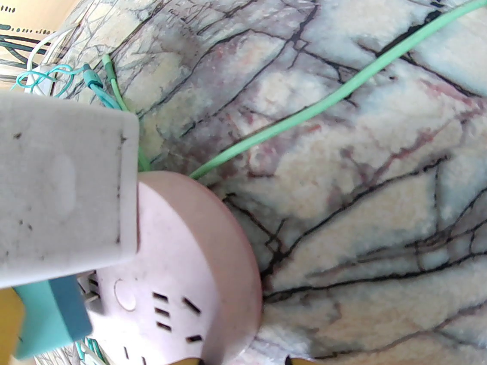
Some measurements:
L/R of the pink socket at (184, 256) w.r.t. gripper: left
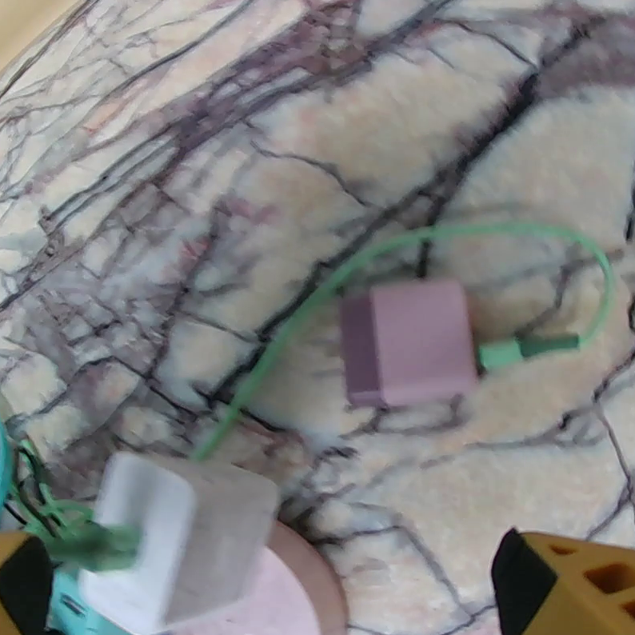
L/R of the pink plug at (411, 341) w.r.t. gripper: right
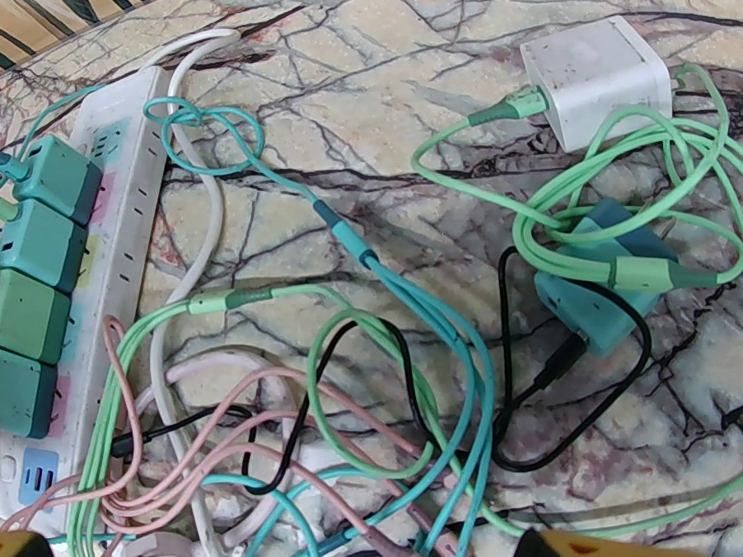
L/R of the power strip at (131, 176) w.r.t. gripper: left
